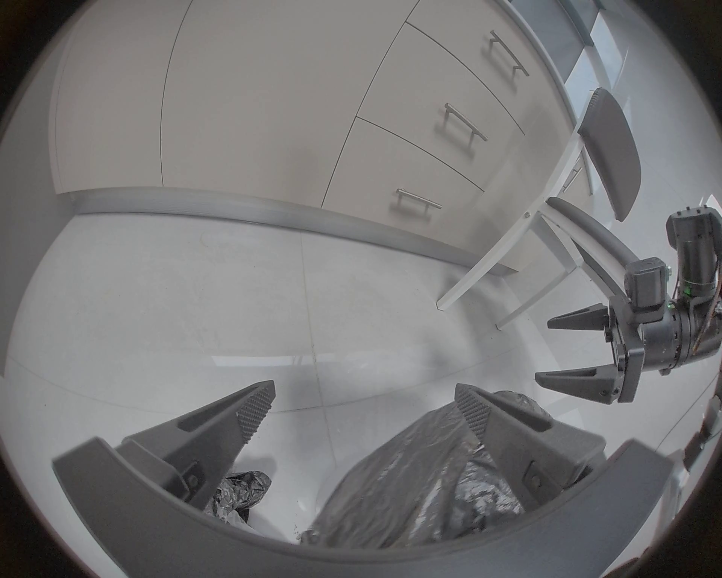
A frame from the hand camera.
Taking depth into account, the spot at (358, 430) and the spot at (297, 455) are 104 mm apart.
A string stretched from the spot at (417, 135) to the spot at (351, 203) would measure 226 mm.
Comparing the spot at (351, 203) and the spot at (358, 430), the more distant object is the spot at (351, 203).
